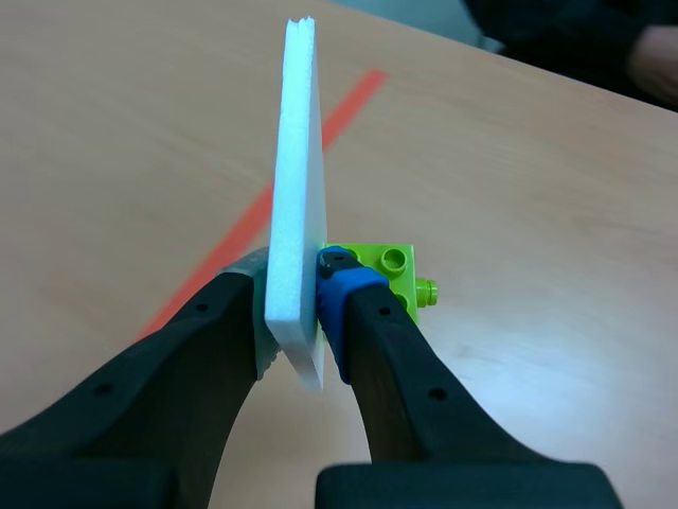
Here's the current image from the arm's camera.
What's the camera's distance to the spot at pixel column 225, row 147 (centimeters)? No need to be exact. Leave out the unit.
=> 36
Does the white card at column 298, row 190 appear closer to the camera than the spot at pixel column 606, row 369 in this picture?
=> Yes.
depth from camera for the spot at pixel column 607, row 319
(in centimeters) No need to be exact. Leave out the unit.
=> 29
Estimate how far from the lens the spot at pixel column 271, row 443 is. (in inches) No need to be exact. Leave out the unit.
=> 9
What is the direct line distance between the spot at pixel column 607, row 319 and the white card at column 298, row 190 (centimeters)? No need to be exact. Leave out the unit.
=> 28
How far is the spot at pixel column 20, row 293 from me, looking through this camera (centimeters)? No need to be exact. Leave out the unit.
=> 28
